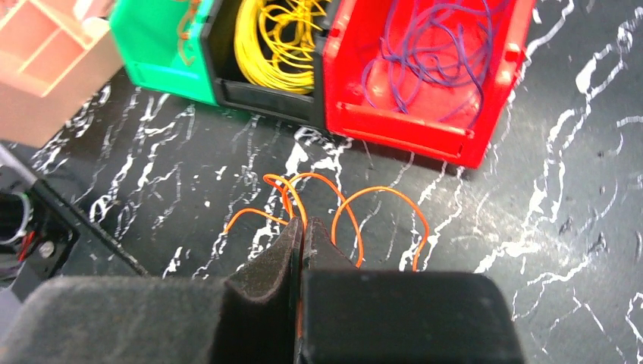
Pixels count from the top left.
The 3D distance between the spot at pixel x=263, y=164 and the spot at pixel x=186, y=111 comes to 125 mm.
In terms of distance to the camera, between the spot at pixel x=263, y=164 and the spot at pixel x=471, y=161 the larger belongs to the spot at pixel x=263, y=164.
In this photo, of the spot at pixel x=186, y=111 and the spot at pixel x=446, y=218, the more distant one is the spot at pixel x=186, y=111.
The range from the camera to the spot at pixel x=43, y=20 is 381 mm.
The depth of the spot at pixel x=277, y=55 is 300 mm.
